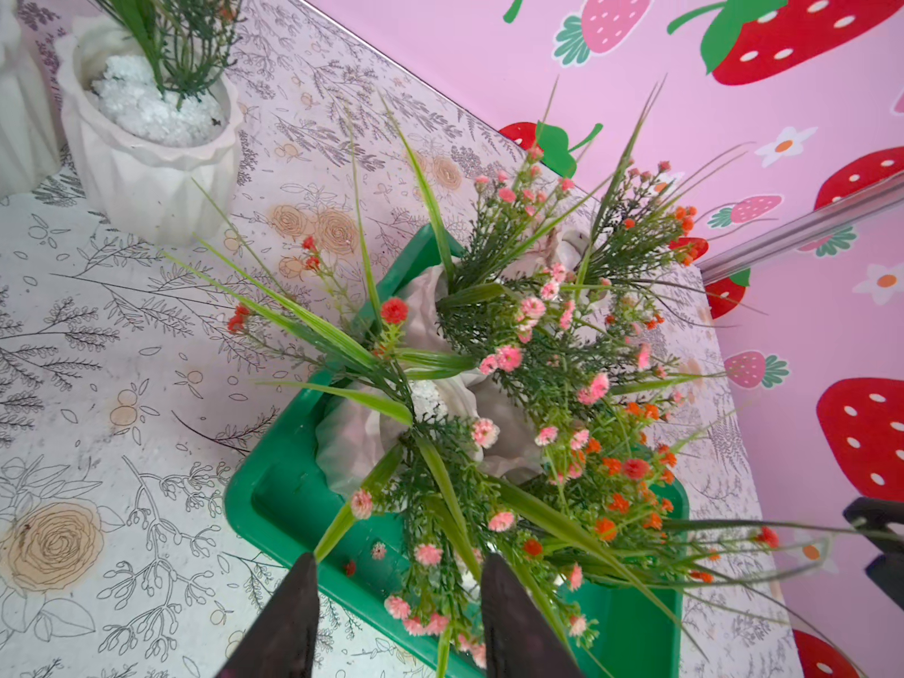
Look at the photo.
how far to strafe and how far to raise or lower to aim at the pot at (x=140, y=177)
Measure in inches. Number only. Use signs: + is right and up. [-5.5, 2.9]
distance from fingertips to the potted gypsophila at (x=151, y=116)? Measure in inches. Number only. 10.0
Tell me the gap between the fingertips and the green storage box at (x=283, y=507). Measure in inches. Number only. 6.8
Still short of the pot at (x=140, y=177) after the jaws advance 3 in straight ahead? Answer yes or no. Yes
